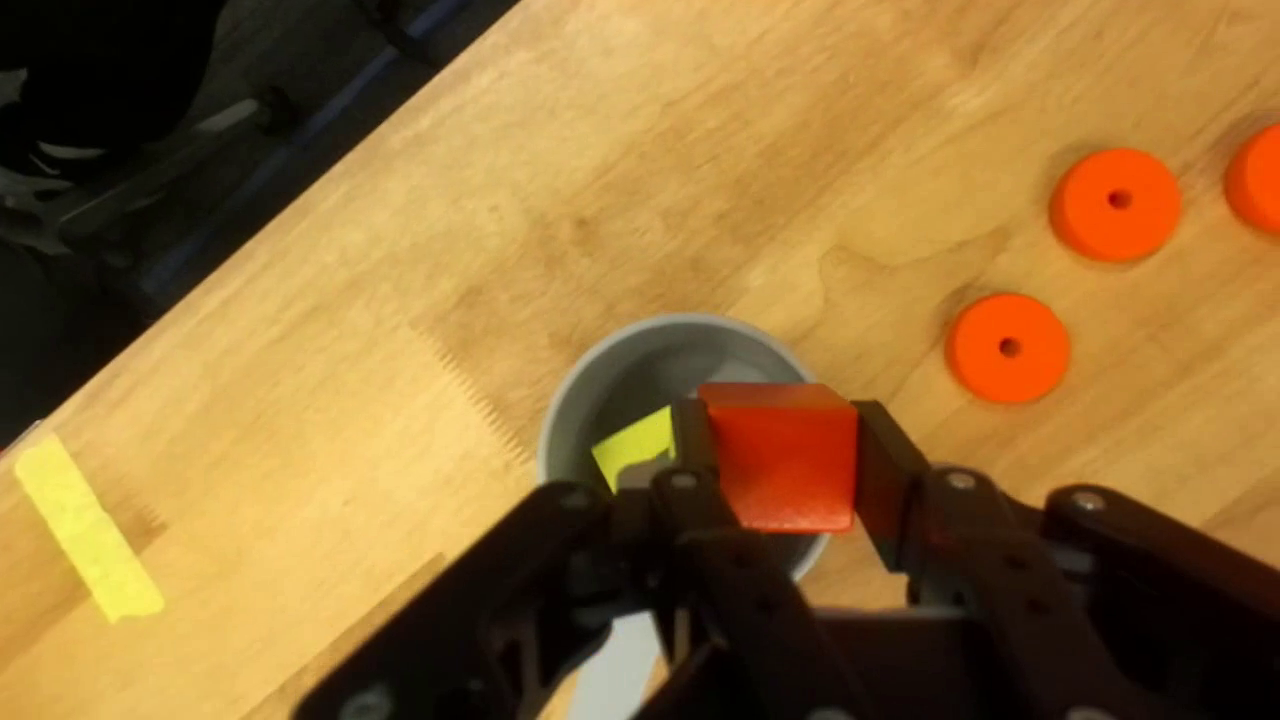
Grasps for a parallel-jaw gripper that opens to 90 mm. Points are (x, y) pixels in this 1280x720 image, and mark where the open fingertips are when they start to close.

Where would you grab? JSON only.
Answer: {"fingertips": [[974, 267], [1027, 433]]}

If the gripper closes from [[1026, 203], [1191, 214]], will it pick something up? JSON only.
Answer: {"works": true}

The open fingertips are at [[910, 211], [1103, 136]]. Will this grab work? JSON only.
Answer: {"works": false, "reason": "slips"}

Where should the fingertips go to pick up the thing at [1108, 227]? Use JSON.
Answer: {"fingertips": [[1057, 139], [1159, 284]]}

